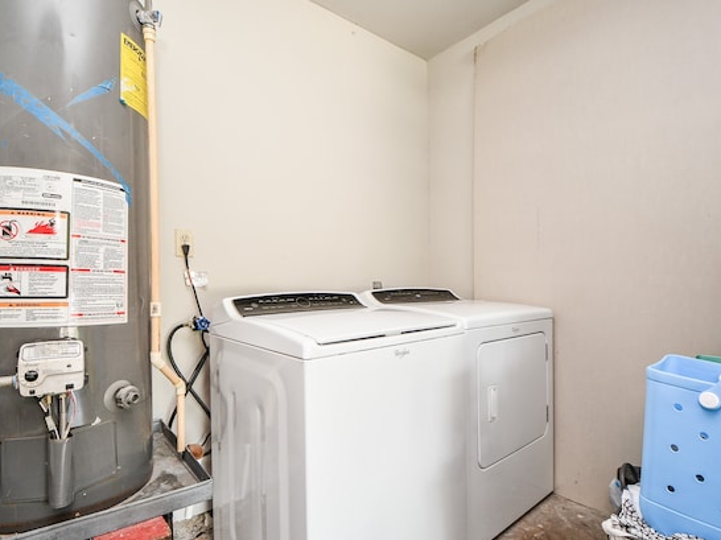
Operator: Which is nearer in depth, the blue spray paint mark on tank located at 38,111 or the white clothes dryer located at 498,402?
Robot: The blue spray paint mark on tank sits closer.
Operator: The white warning label with red text located at 49,246 and the electrical cord located at 201,361: which of them is farther from the lens?
Robot: Looks like the electrical cord.
Operator: Guess how far point 33,395 is from the lens.
Robot: Approximately 1.00 m.
Operator: In this picture, how far from the camera is point 592,0?
Robot: Depth: 1.89 m.
Operator: Need the farther of point 666,128 and point 536,25 from the camera.
Robot: Point 536,25 is further.
Operator: How far is the electrical cord located at 201,361 to the white warning label with red text located at 49,246?
Robot: About 0.85 m, straight-line.
Operator: How far apart, point to point, are point 592,0 and the white clothes dryer located at 498,402?
Robot: About 1.78 m.
